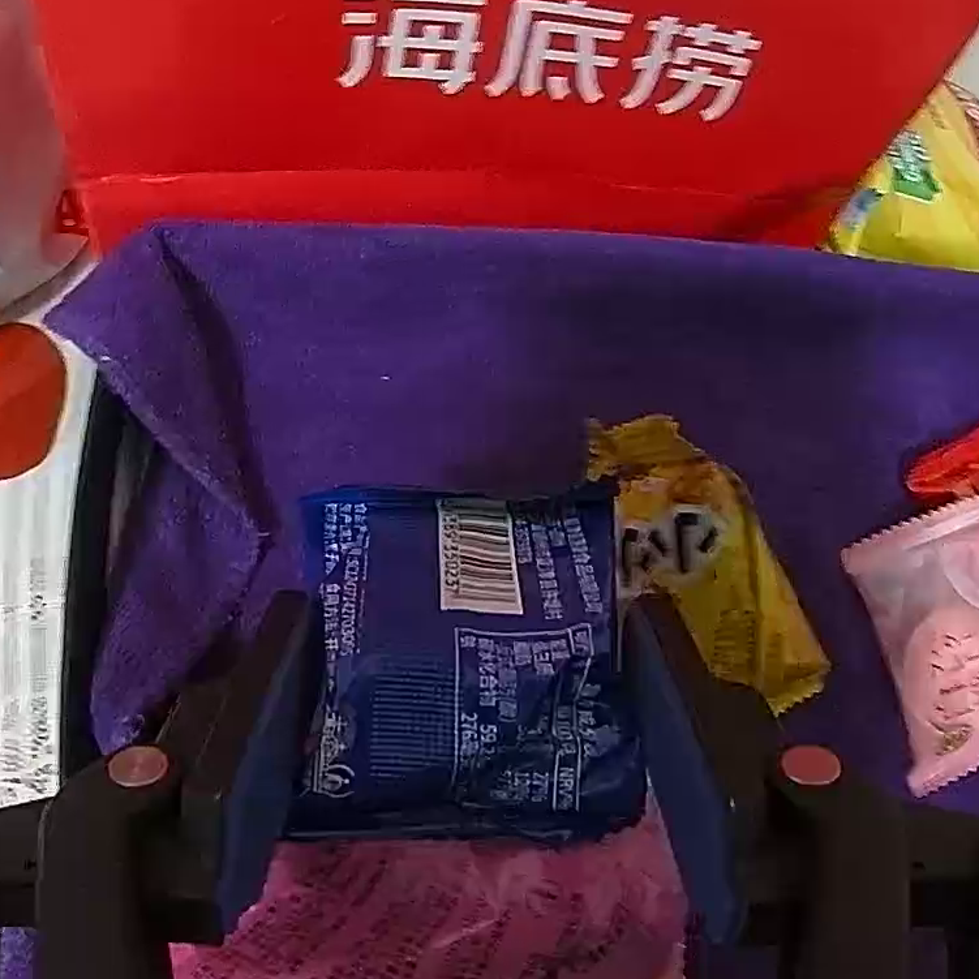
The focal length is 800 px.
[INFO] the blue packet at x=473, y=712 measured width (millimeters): 40
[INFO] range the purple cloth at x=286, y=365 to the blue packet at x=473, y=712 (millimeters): 123
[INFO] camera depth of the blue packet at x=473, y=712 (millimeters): 101
